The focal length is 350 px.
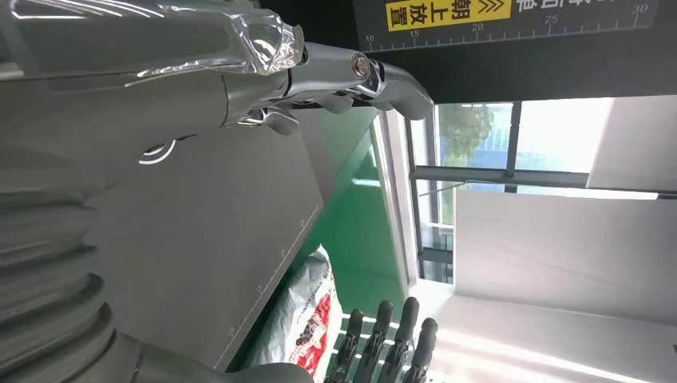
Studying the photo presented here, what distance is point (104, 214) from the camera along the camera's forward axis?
20.3 centimetres
